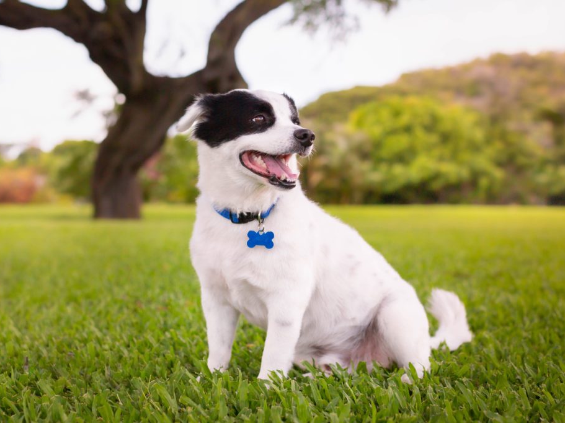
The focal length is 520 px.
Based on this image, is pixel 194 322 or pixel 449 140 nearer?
pixel 194 322

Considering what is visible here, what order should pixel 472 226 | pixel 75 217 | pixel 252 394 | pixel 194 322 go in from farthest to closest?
pixel 75 217 > pixel 472 226 > pixel 194 322 > pixel 252 394

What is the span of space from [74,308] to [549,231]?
11220 millimetres

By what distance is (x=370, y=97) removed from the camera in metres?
52.3

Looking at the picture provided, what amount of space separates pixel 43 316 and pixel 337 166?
85.3ft

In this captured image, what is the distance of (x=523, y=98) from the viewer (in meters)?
45.0

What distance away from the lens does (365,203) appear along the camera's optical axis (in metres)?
31.8

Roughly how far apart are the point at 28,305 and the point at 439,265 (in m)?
4.81

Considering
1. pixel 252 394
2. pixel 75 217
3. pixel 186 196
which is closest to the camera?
pixel 252 394

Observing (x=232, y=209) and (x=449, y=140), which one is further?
(x=449, y=140)

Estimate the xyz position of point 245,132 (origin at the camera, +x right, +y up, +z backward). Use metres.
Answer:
(-0.18, 0.38, -2.52)

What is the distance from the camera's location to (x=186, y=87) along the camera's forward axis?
1136 centimetres

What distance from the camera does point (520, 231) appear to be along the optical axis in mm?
12193

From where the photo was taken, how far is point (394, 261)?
688 centimetres

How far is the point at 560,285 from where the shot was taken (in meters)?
5.33

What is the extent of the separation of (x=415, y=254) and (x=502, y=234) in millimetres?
4563

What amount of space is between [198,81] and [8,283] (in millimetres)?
6802

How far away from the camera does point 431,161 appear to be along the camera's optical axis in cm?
3467

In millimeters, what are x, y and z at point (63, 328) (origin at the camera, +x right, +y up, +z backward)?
(-1540, -824, -3620)

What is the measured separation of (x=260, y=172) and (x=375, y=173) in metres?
30.3

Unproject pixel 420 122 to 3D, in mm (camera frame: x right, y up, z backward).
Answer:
(10047, 6480, -38272)

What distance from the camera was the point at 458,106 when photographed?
134 feet
